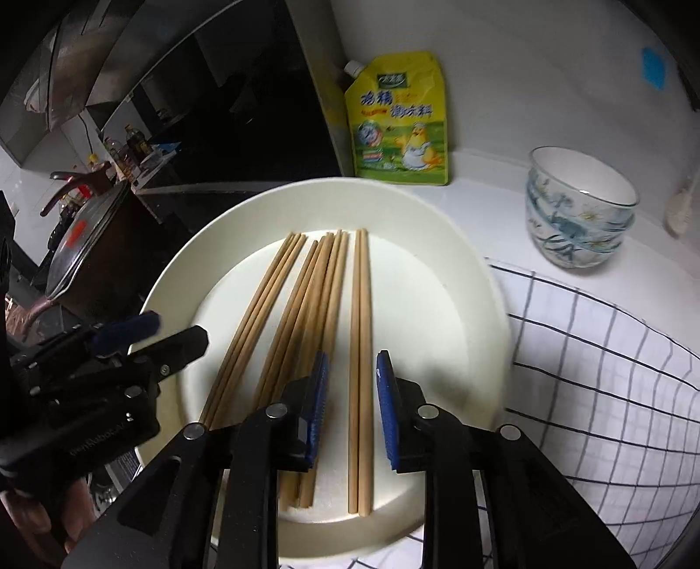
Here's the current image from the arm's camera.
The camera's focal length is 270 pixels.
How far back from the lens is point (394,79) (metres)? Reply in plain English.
Looking through the camera, point (394,79) is about 0.237 m away.
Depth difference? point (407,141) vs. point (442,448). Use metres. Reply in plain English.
Seen from the camera, point (407,141) lies further off than point (442,448) by about 0.222 m.
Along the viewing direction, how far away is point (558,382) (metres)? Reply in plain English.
The estimated depth of point (558,382) from the camera is 0.164 m.
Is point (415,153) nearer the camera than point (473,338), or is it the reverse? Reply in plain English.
Weighing point (415,153) against point (473,338) for camera distance, the nearer is point (473,338).
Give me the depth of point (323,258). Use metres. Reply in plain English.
The distance from the camera to point (323,258) comes out to 0.245 m.
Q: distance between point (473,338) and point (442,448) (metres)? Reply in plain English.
A straight line from point (473,338) to point (442,448) would be 0.120 m long.
